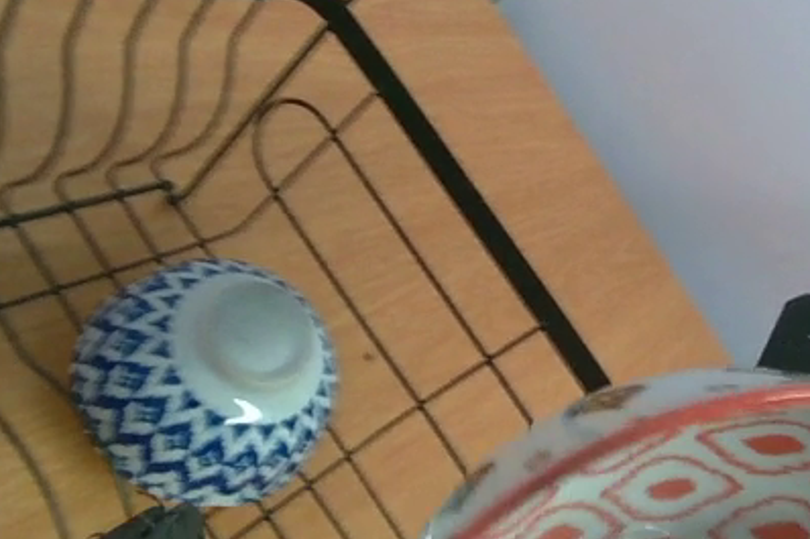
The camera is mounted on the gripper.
if the fingers only open to 7 centimetres, is the blue-and-white bowl at pixel (206,379) narrow enough for them?
nope
Which side of the image should the blue-and-white bowl at pixel (206,379) move toward to become horizontally centred?
right
